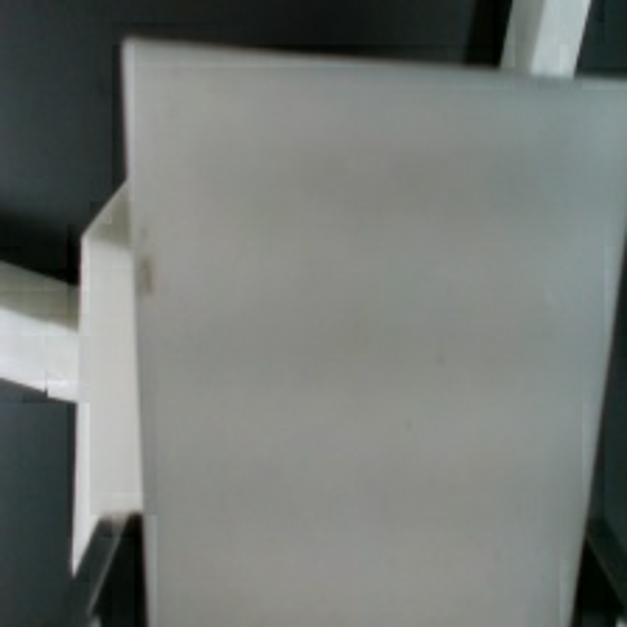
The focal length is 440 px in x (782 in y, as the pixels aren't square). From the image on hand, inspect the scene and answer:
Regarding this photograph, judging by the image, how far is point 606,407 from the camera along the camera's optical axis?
27.3 centimetres

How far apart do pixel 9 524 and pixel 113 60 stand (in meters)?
0.164

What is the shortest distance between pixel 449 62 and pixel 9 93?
0.213 meters

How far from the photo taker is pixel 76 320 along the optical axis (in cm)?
21.3

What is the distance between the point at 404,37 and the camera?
0.219 metres

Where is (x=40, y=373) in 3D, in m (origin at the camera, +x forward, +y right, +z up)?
(0.210, -0.131, -0.017)

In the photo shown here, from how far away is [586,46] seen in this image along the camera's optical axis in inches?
8.95

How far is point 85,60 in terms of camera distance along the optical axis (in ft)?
0.689

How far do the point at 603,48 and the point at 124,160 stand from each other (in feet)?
0.807

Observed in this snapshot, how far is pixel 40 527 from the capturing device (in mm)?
256

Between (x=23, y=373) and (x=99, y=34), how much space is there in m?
0.097

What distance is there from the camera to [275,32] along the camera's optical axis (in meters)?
0.214

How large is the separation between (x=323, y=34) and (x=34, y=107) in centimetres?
14.0

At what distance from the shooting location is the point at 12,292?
0.691ft

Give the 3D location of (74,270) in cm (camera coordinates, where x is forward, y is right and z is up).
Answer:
(22.9, -12.6, 1.1)

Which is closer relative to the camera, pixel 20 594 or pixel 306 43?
pixel 306 43

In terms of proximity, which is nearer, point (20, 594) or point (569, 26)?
point (569, 26)

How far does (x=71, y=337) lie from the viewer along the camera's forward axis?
8.19 inches

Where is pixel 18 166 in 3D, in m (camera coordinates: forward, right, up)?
(0.216, -0.147, 0.039)

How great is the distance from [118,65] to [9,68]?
0.164 ft

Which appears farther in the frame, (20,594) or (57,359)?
(20,594)
